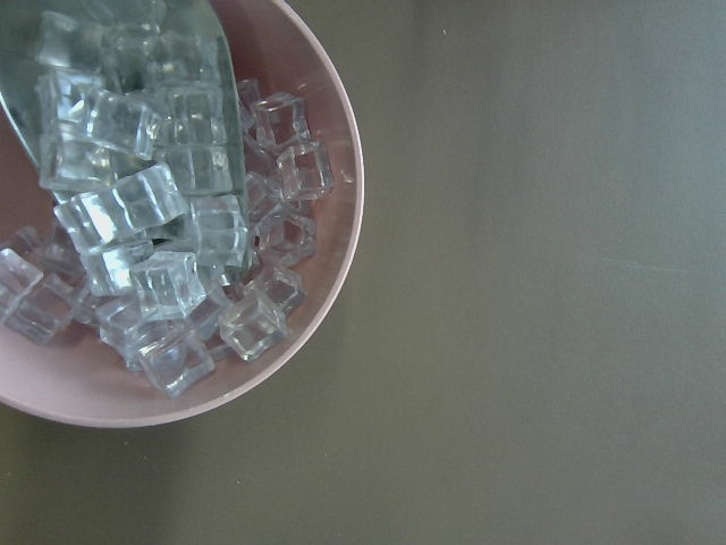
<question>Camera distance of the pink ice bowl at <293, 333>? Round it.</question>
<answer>Close to 9 inches.</answer>
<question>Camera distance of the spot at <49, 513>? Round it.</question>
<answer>Close to 12 inches.</answer>
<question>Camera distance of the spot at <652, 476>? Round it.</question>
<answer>Close to 13 inches.</answer>
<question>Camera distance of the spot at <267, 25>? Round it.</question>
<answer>Close to 9 inches.</answer>
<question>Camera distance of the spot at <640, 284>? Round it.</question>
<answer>Close to 13 inches.</answer>
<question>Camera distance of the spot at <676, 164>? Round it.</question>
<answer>Close to 13 inches.</answer>
